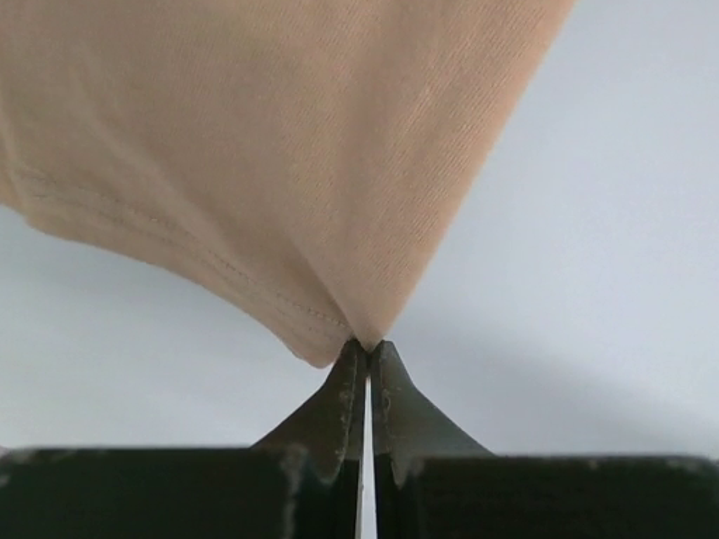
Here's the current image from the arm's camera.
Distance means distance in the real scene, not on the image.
Give me the direct distance from point (570, 32) to point (683, 281).
9.4 cm

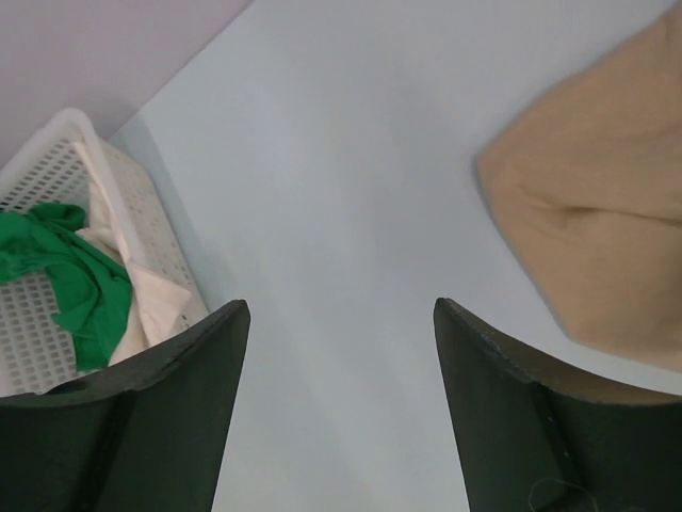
Give me the direct distance from point (46, 25) to point (371, 224).
35.7 cm

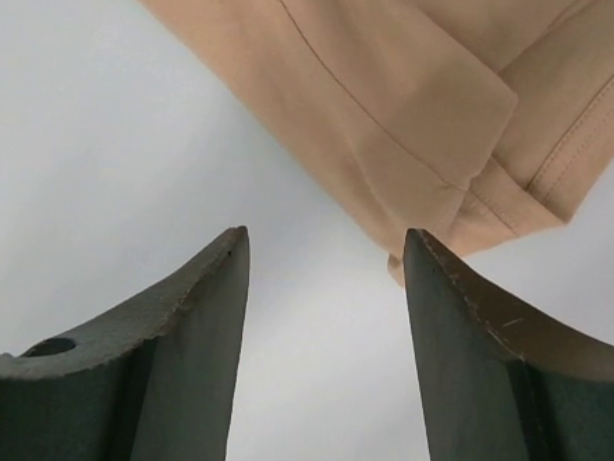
Give me the direct distance from point (226, 78) to point (286, 38).
3.2 cm

